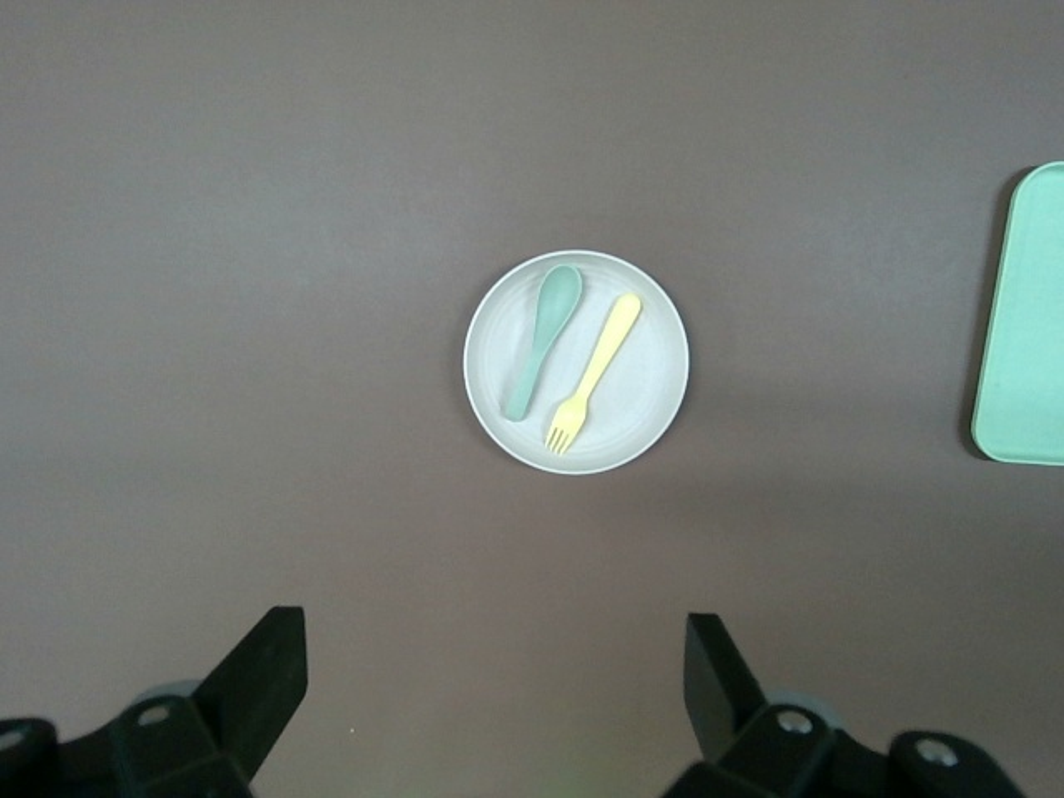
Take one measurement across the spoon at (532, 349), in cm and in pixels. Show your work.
Real size ≈ 14.7 cm
Edges: (503, 415), (571, 267)
Size in the image = √((571 − 503)² + (415 − 267)²) = 163 px
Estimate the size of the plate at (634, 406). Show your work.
Real size ≈ 20.2 cm
Edges: (576, 250), (576, 474)
Size in the image = 474 − 250 = 224 px
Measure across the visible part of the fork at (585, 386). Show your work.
Real size ≈ 16.1 cm
Edges: (552, 452), (633, 293)
Size in the image = √((633 − 552)² + (452 − 293)²) = 178 px
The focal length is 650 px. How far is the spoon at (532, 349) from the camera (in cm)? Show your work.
Depth = focal length × real size / size in the image = 650 × 14.7 / 163 = 58.6 cm
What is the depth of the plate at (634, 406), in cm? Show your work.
Depth = focal length × real size / size in the image = 650 × 20.2 / 224 = 58.6 cm
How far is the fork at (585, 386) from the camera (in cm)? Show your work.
Depth = focal length × real size / size in the image = 650 × 16.1 / 178 = 58.8 cm
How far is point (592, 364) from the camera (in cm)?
58.8
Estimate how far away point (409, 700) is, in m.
0.648
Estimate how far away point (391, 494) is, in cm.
61.7
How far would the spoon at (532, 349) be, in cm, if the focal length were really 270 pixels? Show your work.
Depth = focal length × real size / size in the image = 270 × 14.7 / 163 = 24.3 cm
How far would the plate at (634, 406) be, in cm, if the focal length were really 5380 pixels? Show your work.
Depth = focal length × real size / size in the image = 5380 × 20.2 / 224 = 485.2 cm
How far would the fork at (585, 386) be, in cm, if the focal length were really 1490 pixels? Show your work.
Depth = focal length × real size / size in the image = 1490 × 16.1 / 178 = 134.8 cm
